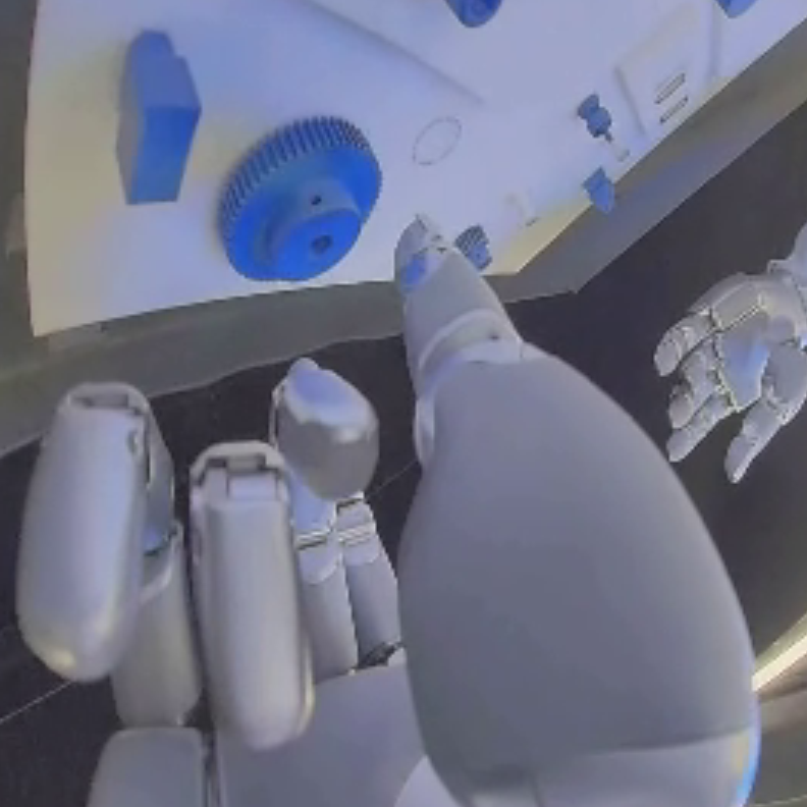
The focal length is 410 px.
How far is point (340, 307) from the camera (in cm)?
25.9
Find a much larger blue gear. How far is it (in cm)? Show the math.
Position in the image: (304, 197)
Endpoints: (236, 265), (363, 137)
Size in the image = sqrt((363 - 236)^2 + (265 - 137)^2) = 180 px
Physical size: about 5.7 cm
Distance = focal length * physical size / size in the image = 410 * 5.7 / 180 = 13.0 cm
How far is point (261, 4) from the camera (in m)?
0.076
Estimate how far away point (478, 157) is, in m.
0.190
